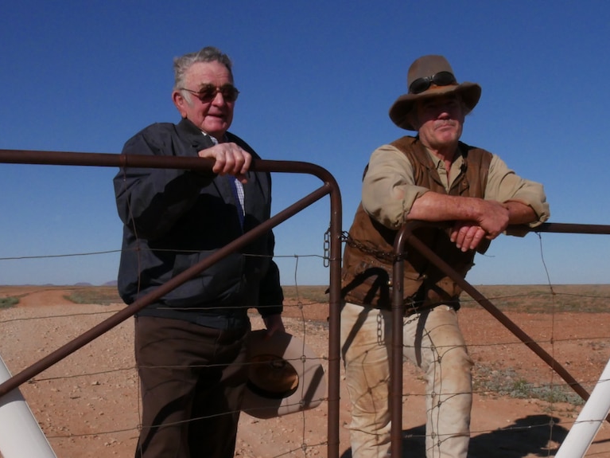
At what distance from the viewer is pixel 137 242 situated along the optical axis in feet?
9.27

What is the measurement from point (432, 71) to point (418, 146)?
40 cm

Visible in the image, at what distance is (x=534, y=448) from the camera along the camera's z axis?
524 centimetres

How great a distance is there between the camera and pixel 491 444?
5.38 m

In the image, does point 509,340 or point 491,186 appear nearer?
point 491,186

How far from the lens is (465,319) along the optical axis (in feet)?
58.4

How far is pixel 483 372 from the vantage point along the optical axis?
9036 millimetres

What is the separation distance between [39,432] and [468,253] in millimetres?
2178

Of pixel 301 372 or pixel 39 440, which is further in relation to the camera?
pixel 301 372

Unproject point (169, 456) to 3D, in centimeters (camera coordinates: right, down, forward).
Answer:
(-57, 96, 283)

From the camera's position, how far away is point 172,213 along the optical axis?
2684 mm

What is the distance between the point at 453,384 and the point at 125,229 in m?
1.69

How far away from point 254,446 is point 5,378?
319cm

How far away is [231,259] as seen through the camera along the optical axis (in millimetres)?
2934

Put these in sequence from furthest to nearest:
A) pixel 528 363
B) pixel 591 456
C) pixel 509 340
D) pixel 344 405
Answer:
pixel 509 340 → pixel 528 363 → pixel 344 405 → pixel 591 456

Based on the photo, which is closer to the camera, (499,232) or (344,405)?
(499,232)

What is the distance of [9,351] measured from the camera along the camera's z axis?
1049 centimetres

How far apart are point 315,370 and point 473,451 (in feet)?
7.87

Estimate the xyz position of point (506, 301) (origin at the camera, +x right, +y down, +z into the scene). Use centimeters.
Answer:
(964, 347, 3214)

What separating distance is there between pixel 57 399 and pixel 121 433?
160cm

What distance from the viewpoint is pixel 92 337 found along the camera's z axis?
8.21ft

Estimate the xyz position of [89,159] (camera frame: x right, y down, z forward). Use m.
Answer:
(-0.81, -0.26, 2.49)

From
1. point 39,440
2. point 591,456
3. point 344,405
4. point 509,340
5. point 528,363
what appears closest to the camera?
point 39,440
